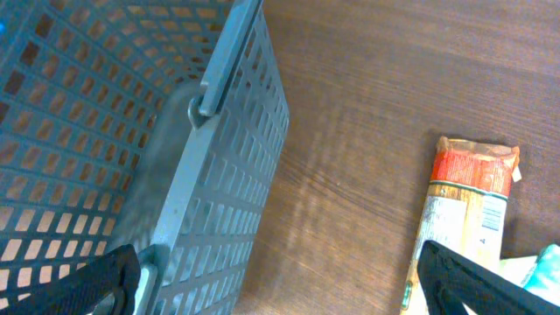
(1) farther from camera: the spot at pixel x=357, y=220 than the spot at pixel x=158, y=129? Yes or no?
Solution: no
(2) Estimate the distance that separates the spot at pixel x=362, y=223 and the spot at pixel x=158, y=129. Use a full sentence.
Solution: From the spot at pixel x=362, y=223 to the spot at pixel x=158, y=129 it is 14.2 in.
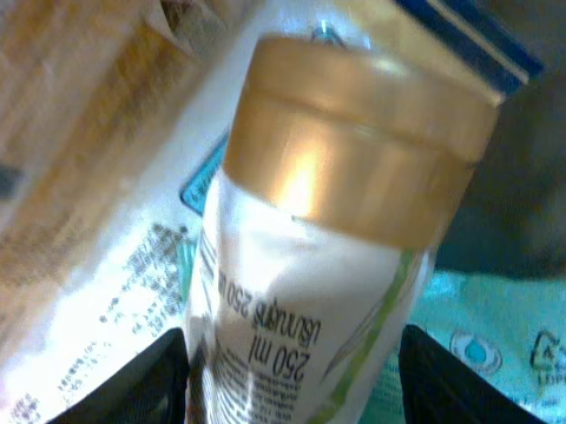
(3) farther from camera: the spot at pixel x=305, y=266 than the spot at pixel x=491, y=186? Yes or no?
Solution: no
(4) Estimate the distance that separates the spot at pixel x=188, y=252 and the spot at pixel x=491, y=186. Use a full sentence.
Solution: From the spot at pixel x=188, y=252 to the spot at pixel x=491, y=186 it is 3.8 in.
